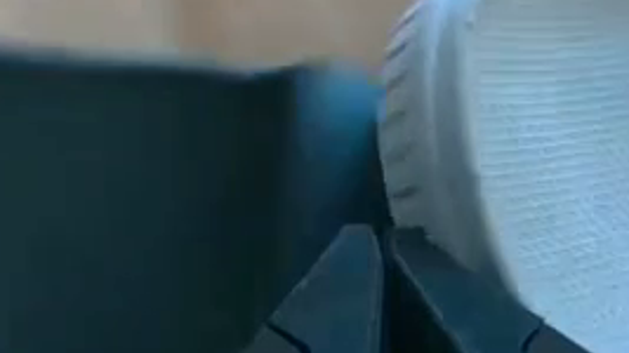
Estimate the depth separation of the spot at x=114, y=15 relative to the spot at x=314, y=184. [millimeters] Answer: In this image, the spot at x=114, y=15 is behind the spot at x=314, y=184 by roughly 48 mm.
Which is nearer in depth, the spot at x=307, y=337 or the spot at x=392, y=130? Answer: Looking at the spot at x=307, y=337 and the spot at x=392, y=130, what sits nearer the lens is the spot at x=307, y=337.
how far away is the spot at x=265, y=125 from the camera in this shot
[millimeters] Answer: The depth at the spot at x=265, y=125 is 152 mm.
